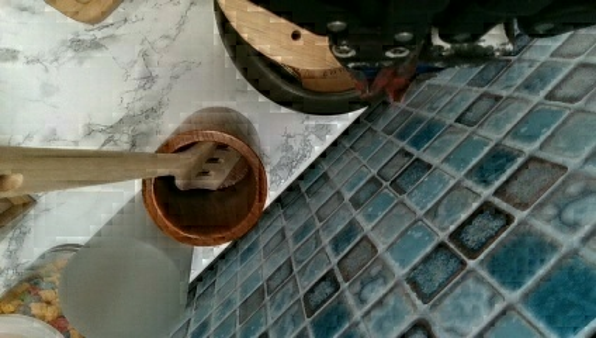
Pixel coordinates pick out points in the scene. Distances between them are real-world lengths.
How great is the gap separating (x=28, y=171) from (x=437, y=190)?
8.87 inches

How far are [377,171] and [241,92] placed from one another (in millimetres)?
170

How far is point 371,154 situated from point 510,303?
0.233 metres

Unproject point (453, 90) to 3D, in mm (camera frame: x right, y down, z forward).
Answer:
(127, -63, 371)

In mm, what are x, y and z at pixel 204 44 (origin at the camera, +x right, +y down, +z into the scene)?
(-99, -119, 430)

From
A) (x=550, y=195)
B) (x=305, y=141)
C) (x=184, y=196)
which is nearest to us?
(x=550, y=195)

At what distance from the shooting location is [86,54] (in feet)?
1.372

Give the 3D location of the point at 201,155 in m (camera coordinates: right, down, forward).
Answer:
(-0.083, -0.007, 0.350)

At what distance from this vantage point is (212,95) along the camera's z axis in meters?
0.444

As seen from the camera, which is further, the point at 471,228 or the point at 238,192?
the point at 238,192

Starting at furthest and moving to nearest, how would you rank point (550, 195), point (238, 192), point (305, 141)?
1. point (305, 141)
2. point (238, 192)
3. point (550, 195)

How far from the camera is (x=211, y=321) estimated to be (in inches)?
16.01

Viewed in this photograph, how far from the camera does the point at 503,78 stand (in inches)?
12.75

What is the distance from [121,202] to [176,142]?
19.4 cm

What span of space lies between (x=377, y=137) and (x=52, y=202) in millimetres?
339

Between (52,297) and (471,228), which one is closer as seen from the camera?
(471,228)

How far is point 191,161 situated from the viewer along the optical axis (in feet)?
1.085

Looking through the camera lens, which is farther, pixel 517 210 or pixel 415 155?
pixel 415 155

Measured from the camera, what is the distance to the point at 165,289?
314 millimetres

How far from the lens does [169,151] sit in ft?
1.011

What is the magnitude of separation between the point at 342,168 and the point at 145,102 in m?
0.208

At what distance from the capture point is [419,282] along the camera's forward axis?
0.769 feet

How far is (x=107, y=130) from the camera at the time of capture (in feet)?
1.440
